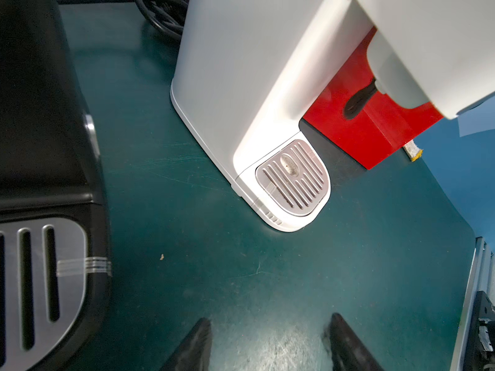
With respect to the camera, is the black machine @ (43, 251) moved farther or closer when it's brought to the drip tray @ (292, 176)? farther
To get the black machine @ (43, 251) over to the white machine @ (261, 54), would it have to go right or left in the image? right
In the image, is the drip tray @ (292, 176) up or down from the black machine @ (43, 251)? up
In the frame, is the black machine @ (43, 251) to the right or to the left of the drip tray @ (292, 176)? left
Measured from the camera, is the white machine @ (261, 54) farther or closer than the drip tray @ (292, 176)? closer
